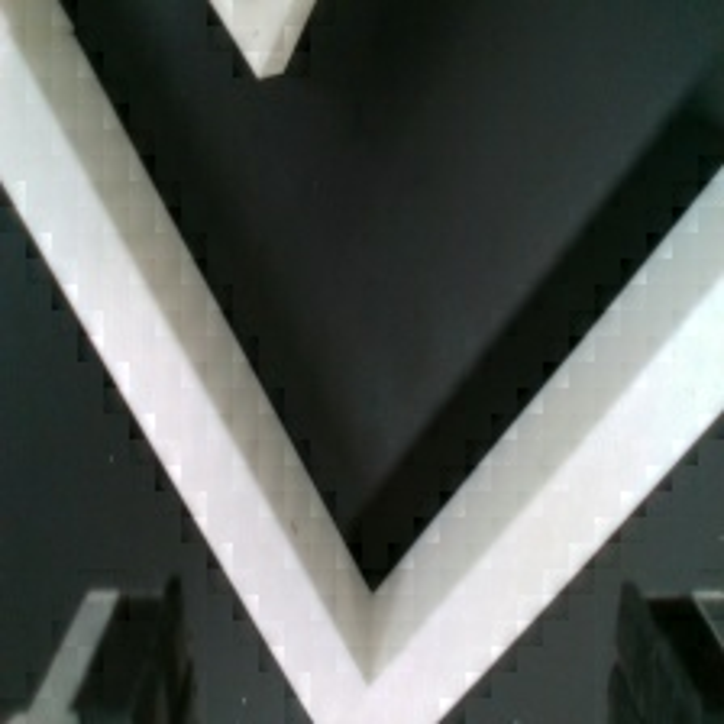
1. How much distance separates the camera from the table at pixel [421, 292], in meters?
I'd estimate 0.173 m.
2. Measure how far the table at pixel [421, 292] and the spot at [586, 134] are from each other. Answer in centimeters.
It's about 5.8 cm.
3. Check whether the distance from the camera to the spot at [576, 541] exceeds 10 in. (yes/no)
no
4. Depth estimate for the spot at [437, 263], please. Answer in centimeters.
The spot at [437, 263] sits about 17.1 cm away.
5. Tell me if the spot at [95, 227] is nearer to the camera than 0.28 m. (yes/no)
yes
